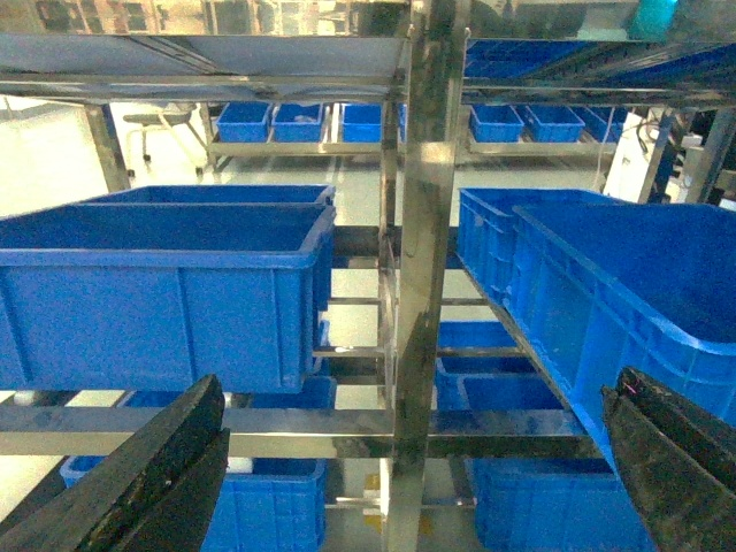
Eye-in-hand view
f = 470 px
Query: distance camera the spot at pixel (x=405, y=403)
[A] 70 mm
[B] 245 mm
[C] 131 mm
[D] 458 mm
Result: D
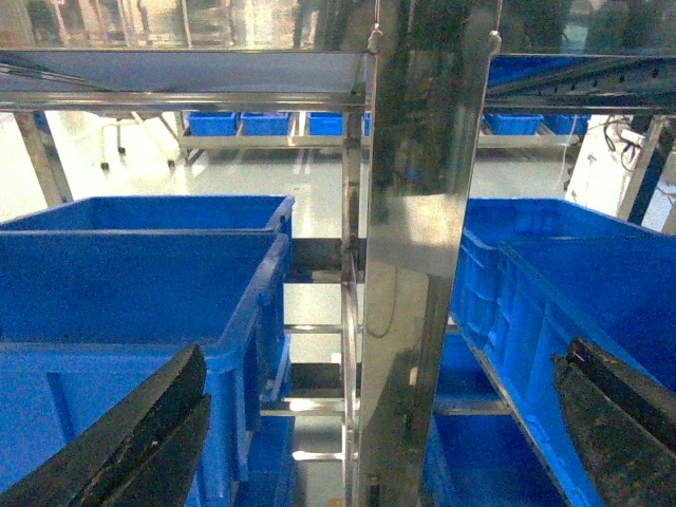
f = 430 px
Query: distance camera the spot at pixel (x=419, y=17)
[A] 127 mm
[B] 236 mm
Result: A
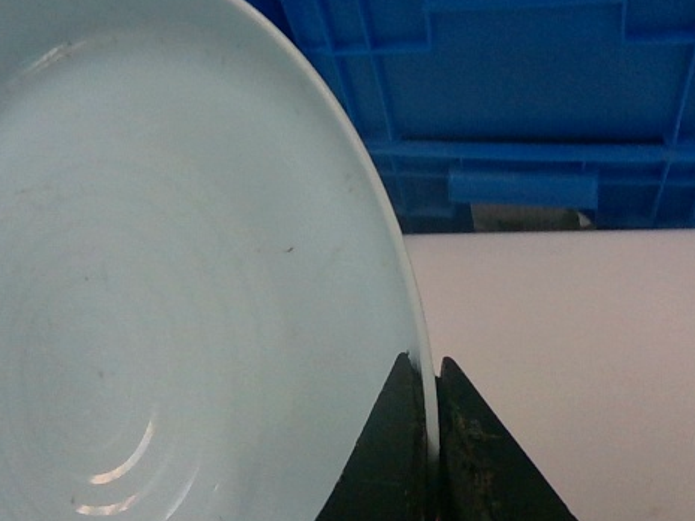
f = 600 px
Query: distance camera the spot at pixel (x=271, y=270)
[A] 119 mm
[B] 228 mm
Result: A
